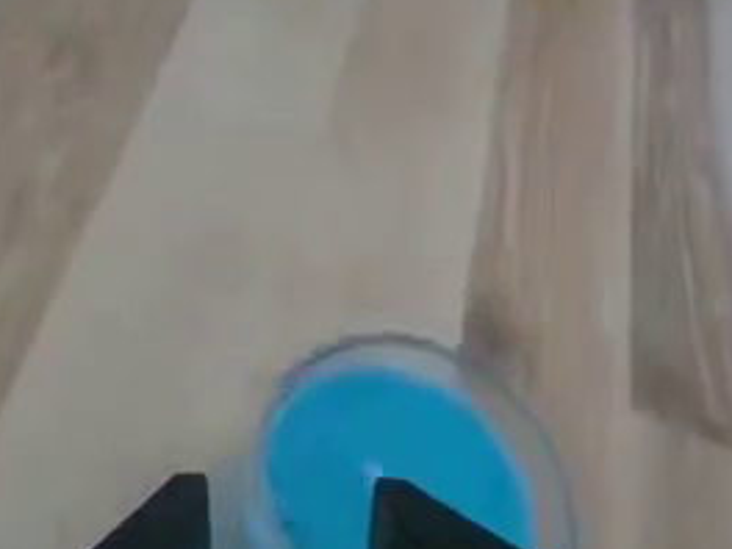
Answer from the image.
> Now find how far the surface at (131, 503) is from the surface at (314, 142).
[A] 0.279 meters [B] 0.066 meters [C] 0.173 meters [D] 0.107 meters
D
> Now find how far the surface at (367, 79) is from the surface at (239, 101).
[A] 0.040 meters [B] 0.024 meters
A
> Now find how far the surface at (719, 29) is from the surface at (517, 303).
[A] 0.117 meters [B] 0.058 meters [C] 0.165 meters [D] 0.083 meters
C
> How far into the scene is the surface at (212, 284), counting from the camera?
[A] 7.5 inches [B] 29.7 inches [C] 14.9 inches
A
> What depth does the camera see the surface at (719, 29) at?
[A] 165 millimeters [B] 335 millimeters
B
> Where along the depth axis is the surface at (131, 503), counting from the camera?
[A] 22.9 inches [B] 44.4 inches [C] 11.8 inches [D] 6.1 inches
D
